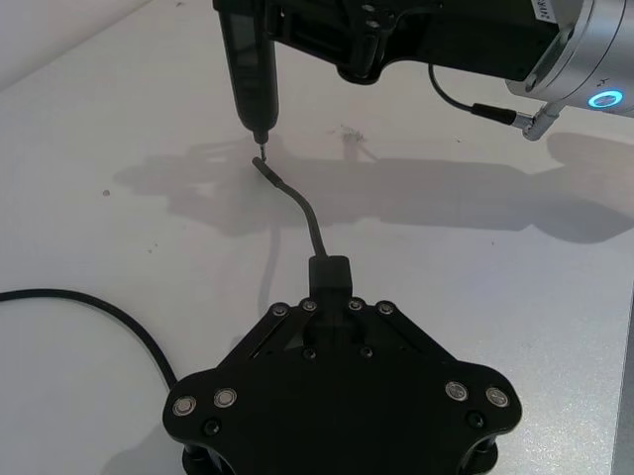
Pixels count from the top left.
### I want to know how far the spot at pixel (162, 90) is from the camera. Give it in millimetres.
371

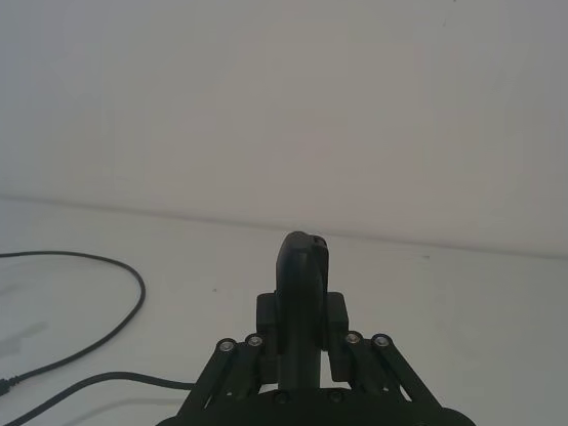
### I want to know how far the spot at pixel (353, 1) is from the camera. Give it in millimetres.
447

